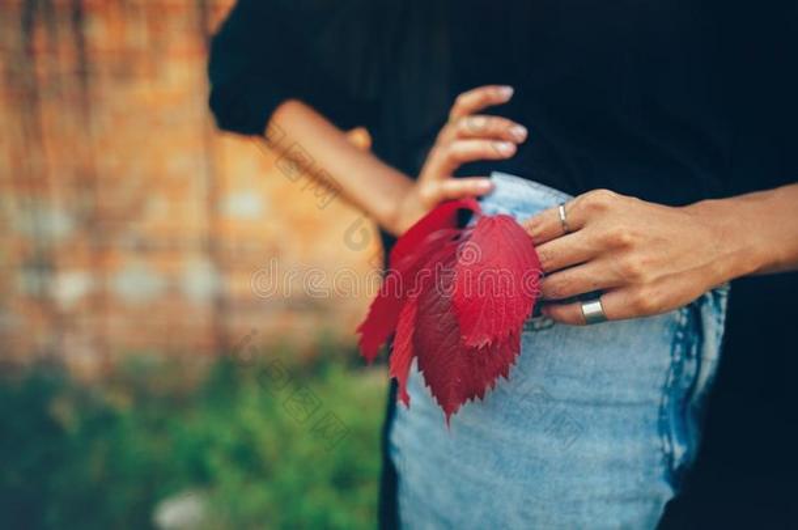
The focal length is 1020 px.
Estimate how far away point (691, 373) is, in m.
0.596
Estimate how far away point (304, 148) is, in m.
0.752
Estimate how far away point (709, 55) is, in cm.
58.9
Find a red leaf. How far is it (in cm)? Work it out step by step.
Pixel: (455, 305)
Edges: (408, 405), (492, 216)
Apparent size = √((492 - 408)² + (405 - 216)²) = 207 px
True size ≈ 11.5 cm
Distance from the camera = focal length · true size / apparent size = 1020 · 11.5 / 207 = 56.7 cm
